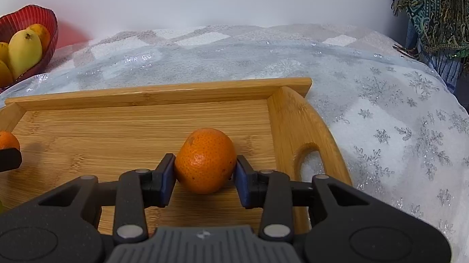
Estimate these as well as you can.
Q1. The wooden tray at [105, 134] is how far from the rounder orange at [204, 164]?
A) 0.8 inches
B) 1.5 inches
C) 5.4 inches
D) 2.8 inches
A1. C) 5.4 inches

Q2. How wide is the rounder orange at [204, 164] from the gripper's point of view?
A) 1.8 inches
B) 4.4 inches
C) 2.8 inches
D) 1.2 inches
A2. D) 1.2 inches

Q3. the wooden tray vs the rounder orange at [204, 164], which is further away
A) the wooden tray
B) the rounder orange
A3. A) the wooden tray

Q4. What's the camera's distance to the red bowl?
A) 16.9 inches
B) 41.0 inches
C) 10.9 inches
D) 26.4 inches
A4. A) 16.9 inches

